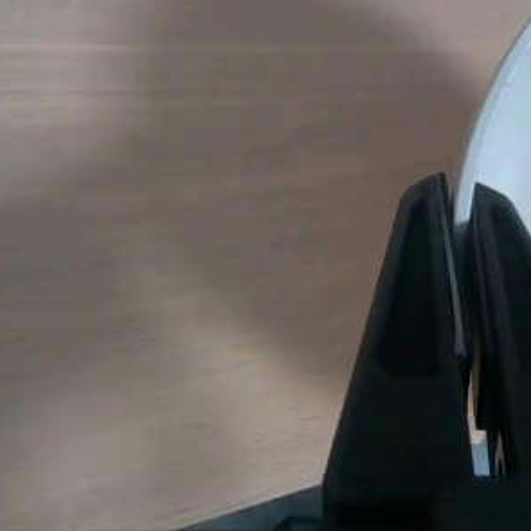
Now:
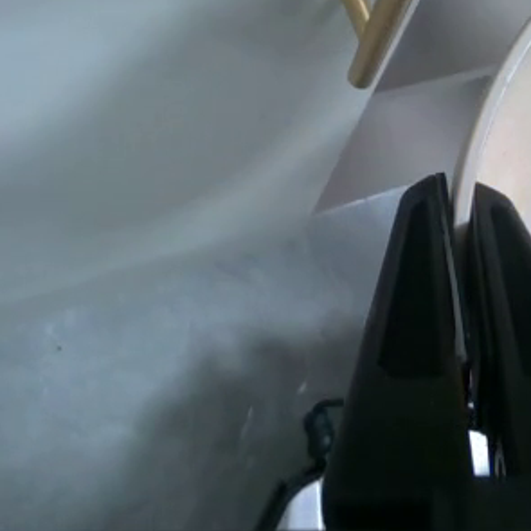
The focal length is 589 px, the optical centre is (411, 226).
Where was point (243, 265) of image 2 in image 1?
hidden
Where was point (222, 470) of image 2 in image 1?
out of view
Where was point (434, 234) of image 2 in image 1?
on the gripper
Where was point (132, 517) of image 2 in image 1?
out of view
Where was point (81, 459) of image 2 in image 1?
out of view
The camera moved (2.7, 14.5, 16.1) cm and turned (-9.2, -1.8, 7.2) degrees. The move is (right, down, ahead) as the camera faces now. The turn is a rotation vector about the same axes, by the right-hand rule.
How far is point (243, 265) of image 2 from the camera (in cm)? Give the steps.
In image 1: hidden, so can't triangulate
Depth by eye ~ 73.8 cm
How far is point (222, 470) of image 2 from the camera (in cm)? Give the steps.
In image 1: out of view, so can't triangulate
Depth by eye ~ 69.5 cm
